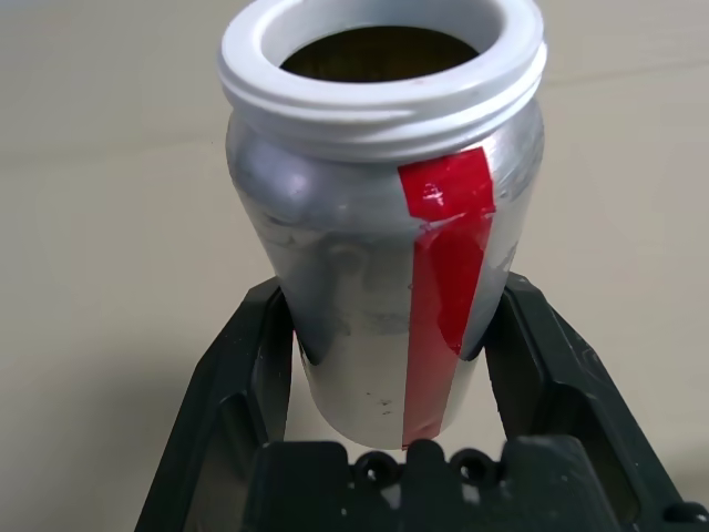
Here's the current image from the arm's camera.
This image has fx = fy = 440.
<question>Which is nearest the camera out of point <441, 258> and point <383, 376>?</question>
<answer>point <441, 258></answer>
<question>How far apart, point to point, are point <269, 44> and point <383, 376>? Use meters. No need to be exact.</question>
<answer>0.07</answer>
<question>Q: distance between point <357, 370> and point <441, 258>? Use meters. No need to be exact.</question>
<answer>0.04</answer>
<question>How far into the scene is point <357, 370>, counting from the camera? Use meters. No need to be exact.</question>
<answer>0.09</answer>
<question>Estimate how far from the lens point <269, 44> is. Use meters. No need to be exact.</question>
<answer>0.07</answer>
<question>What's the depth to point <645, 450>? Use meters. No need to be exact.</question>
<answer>0.06</answer>
